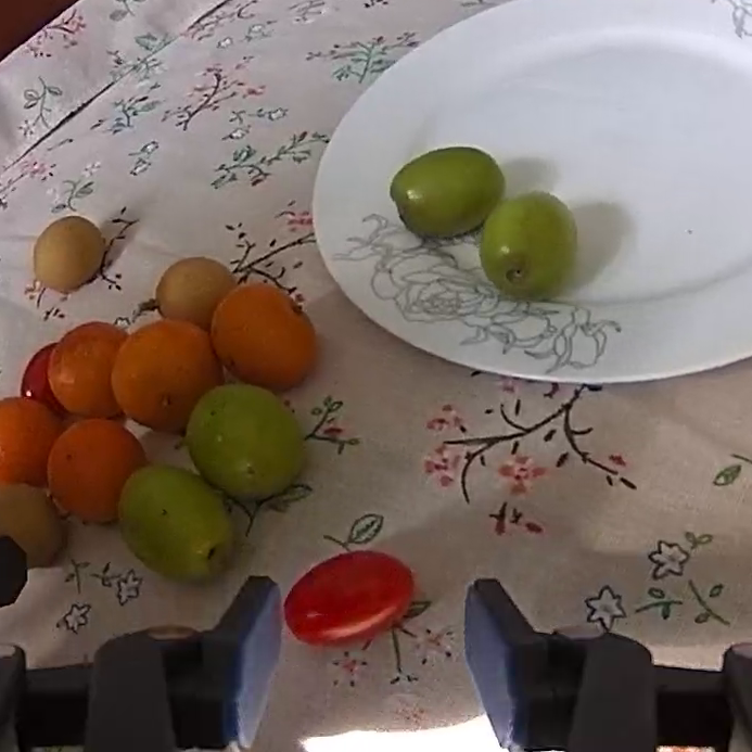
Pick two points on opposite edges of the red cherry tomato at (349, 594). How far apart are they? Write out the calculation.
True span ≈ 2.1 cm
Edges: (338, 554), (362, 641)
Span in the image = √((362 − 338)² + (641 − 554)²) = 90 px
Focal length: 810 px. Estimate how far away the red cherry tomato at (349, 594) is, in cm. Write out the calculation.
Depth = focal length × true span ÷ span in the image = 810 × 2.1 ÷ 90 = 18.9 cm
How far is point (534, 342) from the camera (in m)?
0.208
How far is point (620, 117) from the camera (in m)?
0.262
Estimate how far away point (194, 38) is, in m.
0.433
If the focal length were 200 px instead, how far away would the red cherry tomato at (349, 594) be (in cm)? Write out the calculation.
Depth = focal length × true span ÷ span in the image = 200 × 2.1 ÷ 90 = 4.7 cm
